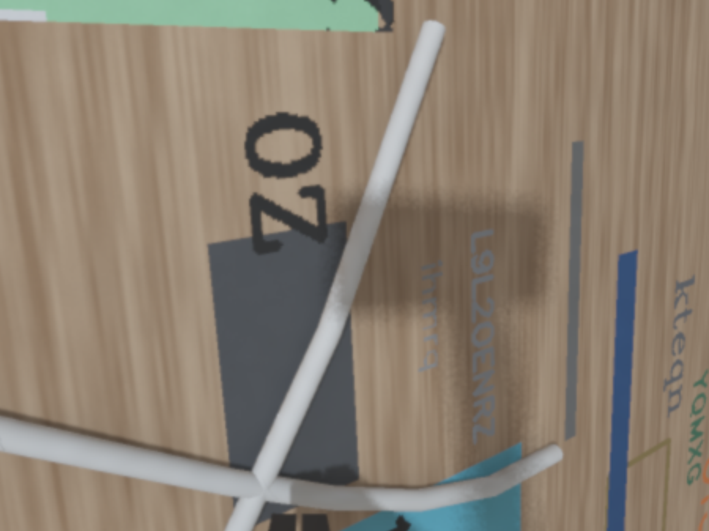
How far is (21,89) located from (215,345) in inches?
2.20

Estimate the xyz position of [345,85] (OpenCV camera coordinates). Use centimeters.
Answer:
(-0.2, -3.7, 12.3)

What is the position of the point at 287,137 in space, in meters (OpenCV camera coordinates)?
(-0.013, -0.025, 0.117)

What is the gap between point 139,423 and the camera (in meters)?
0.107

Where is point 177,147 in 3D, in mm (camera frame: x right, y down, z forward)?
(-31, -21, 103)

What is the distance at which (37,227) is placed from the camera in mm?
91

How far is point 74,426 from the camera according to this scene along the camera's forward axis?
100 mm

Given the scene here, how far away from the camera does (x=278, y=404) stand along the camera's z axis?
0.125m

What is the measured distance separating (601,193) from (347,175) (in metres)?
0.093

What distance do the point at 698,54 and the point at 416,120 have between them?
124 millimetres

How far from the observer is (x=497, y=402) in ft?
0.555

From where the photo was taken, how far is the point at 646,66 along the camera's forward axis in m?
0.188

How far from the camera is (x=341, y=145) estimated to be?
0.409ft

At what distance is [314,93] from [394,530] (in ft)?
0.352

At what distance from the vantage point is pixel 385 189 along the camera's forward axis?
0.127 m

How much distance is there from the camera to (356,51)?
0.405 ft

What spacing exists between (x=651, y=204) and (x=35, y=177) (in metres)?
0.183
